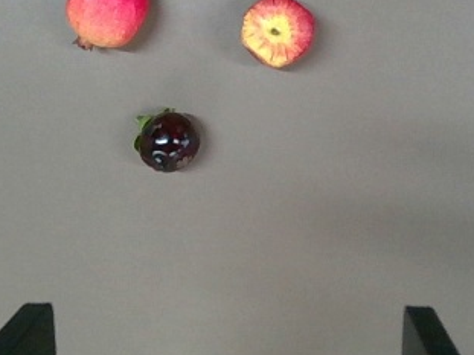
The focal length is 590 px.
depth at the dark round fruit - 57.3 cm
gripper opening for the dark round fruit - 5.9 cm
